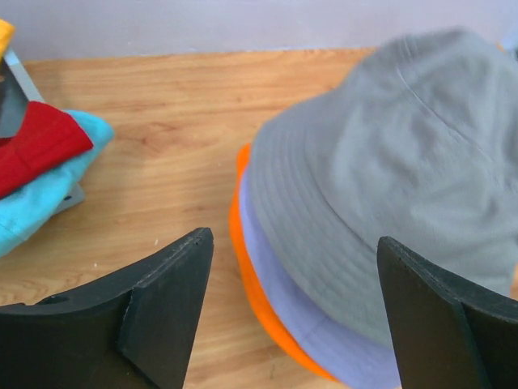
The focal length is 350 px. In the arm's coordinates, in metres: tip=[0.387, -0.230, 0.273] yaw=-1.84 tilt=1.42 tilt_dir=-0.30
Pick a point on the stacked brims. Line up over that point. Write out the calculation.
Stacked brims: at (303, 307)
Going straight down, the gripper lands at: (259, 312)
Error right in the image ≈ 0.027 m
Error up in the image ≈ -0.002 m
Image right, in the arm's axes = (cos(yaw), sin(yaw)) = (cos(-1.84), sin(-1.84)) = (-0.266, -0.964)
Image up, in the arm's axes = (-sin(yaw), cos(yaw)) = (0.964, -0.266)
Move = error right · image right + error up · image up = 0.027 · (-0.266, -0.964) + (-0.002) · (0.964, -0.266) = (-0.009, -0.025) m
Target = tip + move = (0.387, -0.230) + (-0.009, -0.025) = (0.378, -0.255) m
Length of the move = √((-0.009)² + (-0.025)²) = 0.027 m
Already lined up (within 0.02 m)? 0.027 ≥ 0.02, so no
